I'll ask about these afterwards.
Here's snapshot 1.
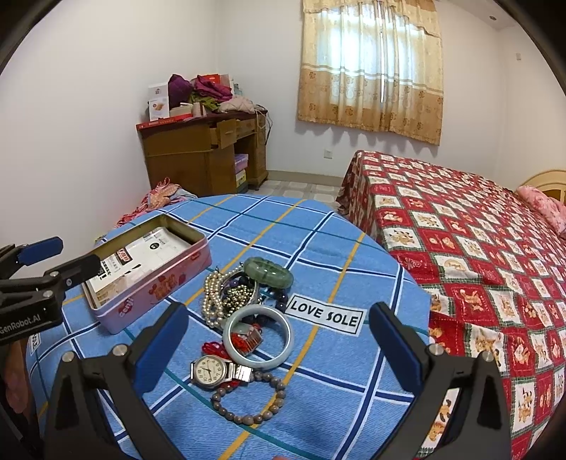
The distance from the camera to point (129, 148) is 111.3 cm.
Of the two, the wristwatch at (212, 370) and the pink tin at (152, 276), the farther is the pink tin.
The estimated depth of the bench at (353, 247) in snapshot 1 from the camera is 32.9 cm.
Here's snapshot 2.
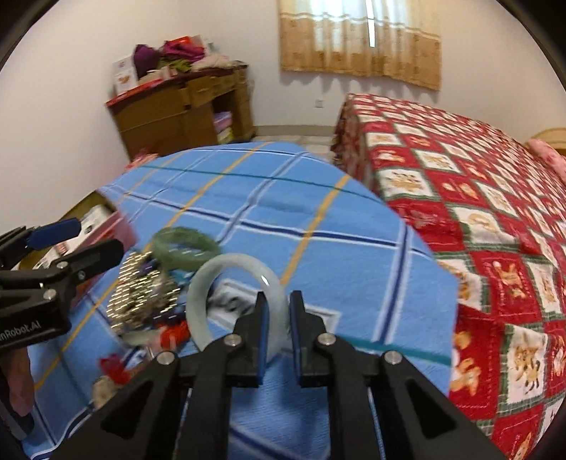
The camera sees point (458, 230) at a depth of 19.0 cm.
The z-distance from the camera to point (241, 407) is 9.5 cm.
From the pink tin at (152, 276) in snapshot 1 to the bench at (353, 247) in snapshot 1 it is 29.5 cm.
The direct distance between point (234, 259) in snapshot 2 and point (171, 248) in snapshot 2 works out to 6.4 cm.
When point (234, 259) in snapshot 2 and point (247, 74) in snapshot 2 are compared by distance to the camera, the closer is point (234, 259) in snapshot 2.
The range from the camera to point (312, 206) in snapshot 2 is 21.2 cm.
